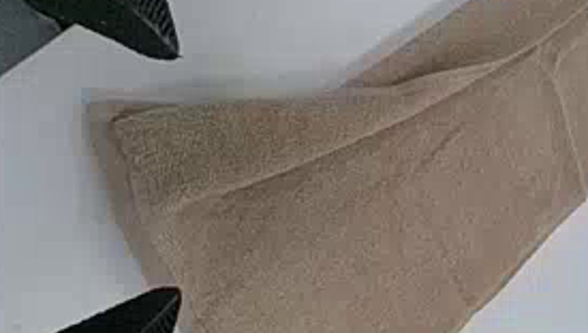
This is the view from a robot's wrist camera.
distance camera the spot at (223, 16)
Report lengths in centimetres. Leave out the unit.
30.8
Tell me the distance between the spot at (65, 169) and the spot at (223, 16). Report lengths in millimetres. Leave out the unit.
132
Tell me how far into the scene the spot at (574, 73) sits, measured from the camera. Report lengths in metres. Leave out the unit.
0.434
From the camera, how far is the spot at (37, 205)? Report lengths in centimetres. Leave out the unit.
28.1
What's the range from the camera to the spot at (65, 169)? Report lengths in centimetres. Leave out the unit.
28.4
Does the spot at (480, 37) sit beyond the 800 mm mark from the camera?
no
